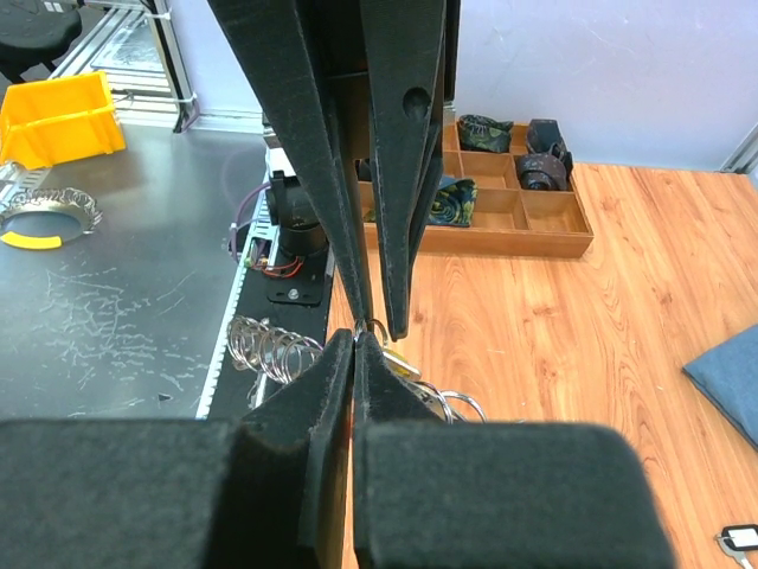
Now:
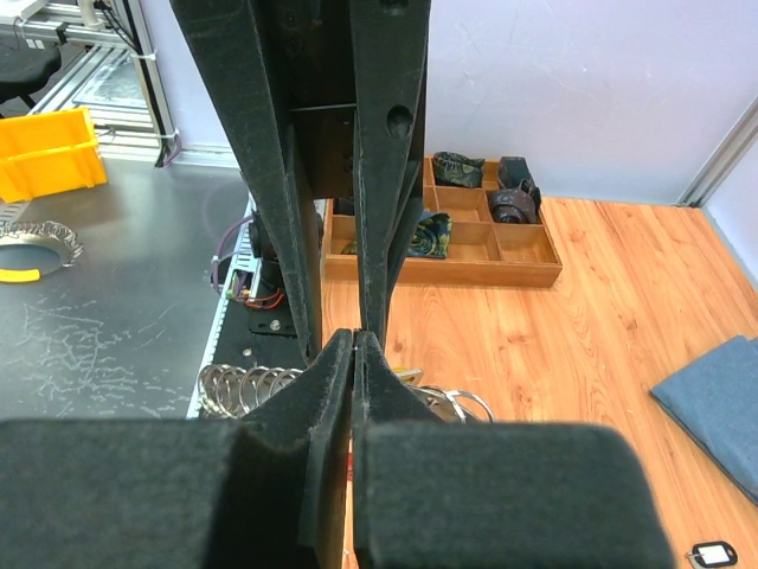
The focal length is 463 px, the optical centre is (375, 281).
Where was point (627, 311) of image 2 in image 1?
[661, 283]
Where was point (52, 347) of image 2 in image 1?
[74, 314]
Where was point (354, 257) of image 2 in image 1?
[374, 225]
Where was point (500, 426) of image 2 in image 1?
on the gripper
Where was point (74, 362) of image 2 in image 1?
[95, 328]
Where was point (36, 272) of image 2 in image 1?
[57, 239]
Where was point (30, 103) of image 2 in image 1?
[51, 69]
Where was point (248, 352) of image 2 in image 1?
[266, 321]
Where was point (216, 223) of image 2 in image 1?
[234, 190]
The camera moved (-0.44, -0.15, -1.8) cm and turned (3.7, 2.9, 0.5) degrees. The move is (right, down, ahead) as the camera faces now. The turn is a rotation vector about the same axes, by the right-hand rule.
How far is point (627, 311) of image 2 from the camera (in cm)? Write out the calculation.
In image 1: (661, 283)
Lens distortion: small
With the camera's turn undone = (661, 283) rotated by (-3.7, -2.9, -0.5) degrees = (630, 310)
Shift in x = 630 - 627 = 3 px, too small to triangulate
Estimated depth ≈ 69.1 cm
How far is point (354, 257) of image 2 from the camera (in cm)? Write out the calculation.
In image 1: (374, 225)
Lens distortion: small
With the camera's turn undone = (374, 225) rotated by (-3.7, -2.9, -0.5) degrees = (350, 255)
Shift in x = 350 - 354 = -4 px, too small to triangulate
Estimated depth ≈ 65.2 cm
